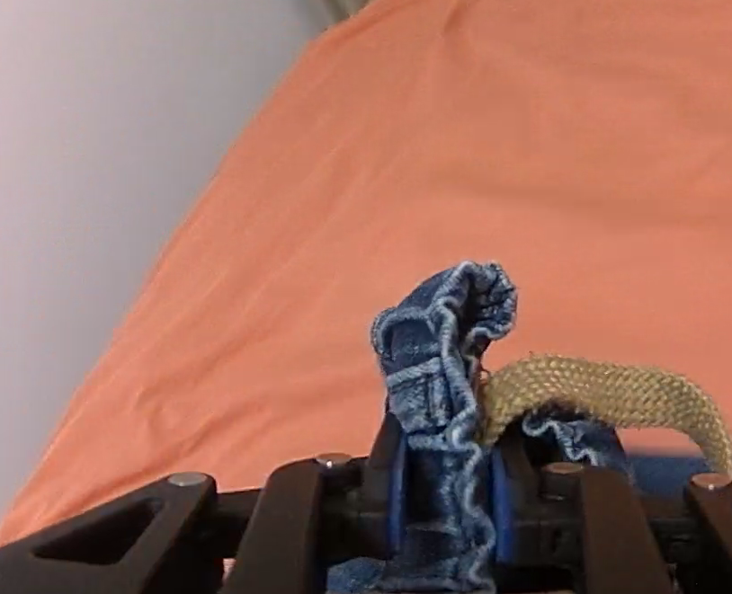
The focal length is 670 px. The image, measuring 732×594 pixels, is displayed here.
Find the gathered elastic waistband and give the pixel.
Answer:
(450, 332)

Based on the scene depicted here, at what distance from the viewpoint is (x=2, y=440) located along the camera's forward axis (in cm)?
104.0

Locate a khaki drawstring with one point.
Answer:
[612, 386]

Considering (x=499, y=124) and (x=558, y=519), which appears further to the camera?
(x=499, y=124)

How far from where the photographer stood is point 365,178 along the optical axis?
27.59 inches

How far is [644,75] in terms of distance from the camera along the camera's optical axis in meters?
0.594

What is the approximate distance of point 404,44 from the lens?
853 millimetres

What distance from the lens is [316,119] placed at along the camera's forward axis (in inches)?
32.31

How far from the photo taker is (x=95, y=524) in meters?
0.081

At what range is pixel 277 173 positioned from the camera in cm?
78.1

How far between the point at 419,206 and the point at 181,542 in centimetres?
57.5

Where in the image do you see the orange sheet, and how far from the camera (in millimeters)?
(729, 117), 510 millimeters

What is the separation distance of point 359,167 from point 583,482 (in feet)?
2.127

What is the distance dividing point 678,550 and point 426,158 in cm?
62.4

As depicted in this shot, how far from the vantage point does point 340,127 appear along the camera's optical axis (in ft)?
2.561

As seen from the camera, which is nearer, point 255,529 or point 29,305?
point 255,529

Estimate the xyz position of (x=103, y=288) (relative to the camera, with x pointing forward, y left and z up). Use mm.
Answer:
(1191, 492, 14)

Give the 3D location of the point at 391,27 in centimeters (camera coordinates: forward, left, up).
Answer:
(90.3, -2.9, 38.2)

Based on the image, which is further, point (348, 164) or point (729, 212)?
point (348, 164)

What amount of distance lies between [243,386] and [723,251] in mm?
413
